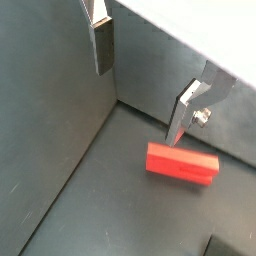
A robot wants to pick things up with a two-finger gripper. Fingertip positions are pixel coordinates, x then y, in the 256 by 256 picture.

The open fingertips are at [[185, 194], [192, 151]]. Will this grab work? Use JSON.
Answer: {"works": true}

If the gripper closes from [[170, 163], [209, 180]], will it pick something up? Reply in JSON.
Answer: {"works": false, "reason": "too_narrow"}

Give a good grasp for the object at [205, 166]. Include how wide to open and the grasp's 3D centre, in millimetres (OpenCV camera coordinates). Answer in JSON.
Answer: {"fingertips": [[173, 191], [179, 148]], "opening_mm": 62, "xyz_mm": [83, 48, 250]}

